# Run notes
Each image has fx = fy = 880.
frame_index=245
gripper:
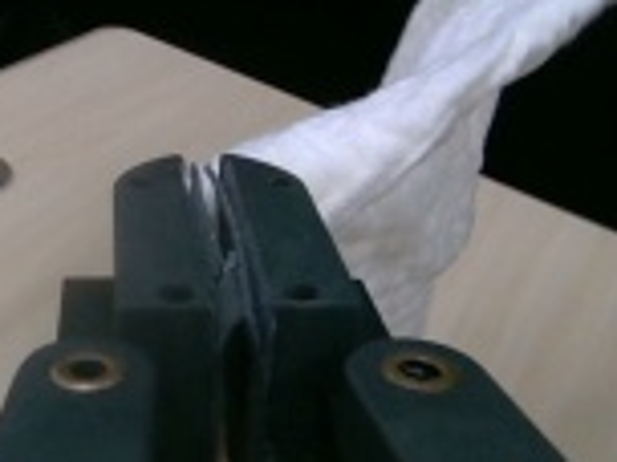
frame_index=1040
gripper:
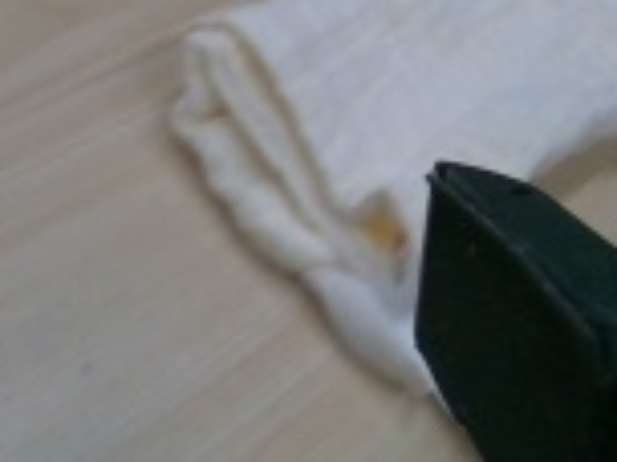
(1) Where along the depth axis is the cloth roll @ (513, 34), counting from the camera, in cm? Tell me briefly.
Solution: Its depth is about 26.6 centimetres.
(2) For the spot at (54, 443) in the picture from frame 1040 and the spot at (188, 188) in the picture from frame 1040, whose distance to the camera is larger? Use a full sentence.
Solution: The spot at (188, 188) in the picture from frame 1040 is more distant.
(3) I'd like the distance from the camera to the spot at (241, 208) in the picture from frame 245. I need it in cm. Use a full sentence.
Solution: The spot at (241, 208) in the picture from frame 245 sits about 9.7 centimetres away.
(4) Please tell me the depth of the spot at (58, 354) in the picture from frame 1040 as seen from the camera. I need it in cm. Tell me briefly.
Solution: It's 16.4 centimetres away.
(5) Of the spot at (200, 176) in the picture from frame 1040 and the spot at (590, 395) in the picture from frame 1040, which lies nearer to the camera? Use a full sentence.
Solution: It looks like the spot at (590, 395) in the picture from frame 1040 is nearer.
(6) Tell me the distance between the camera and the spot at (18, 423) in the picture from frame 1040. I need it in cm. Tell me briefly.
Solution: 15.3 centimetres, roughly.
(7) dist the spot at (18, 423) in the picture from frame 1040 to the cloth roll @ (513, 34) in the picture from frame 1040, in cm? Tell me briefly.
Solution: They're about 18.1 centimetres apart.
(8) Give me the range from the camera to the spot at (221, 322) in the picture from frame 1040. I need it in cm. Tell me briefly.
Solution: It's 18.5 centimetres away.
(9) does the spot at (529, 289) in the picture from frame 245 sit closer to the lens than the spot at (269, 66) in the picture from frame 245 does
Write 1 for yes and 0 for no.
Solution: 1
